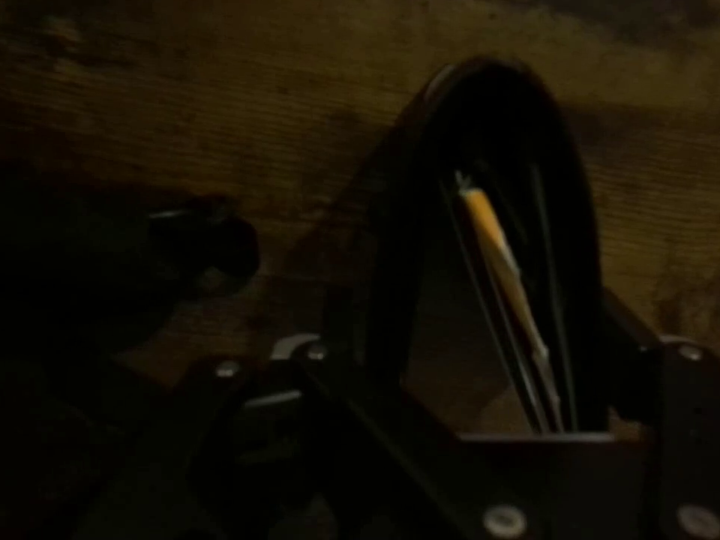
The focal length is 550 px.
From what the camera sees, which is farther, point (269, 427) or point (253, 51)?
point (253, 51)

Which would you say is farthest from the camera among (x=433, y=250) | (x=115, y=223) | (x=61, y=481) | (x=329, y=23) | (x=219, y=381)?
(x=61, y=481)

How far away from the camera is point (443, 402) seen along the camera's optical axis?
8.88 inches

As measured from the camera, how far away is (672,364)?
0.115 m

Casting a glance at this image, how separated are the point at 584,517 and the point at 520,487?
0.011m

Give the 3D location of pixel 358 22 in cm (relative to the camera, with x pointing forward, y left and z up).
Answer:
(18.0, 0.0, 8.1)

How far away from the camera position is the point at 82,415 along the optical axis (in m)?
0.223

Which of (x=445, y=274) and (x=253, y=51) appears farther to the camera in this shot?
(x=445, y=274)

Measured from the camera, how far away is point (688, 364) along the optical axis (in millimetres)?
116

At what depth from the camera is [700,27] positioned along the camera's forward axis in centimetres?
18.2

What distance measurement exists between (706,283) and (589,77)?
9.3 centimetres

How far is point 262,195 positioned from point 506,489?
14.6 cm

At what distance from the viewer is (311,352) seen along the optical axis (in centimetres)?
12.0

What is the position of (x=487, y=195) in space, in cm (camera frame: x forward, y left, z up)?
(16.9, -3.9, 2.3)

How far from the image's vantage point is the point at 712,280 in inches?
8.31

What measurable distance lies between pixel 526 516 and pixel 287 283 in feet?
0.490

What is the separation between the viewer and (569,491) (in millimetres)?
84
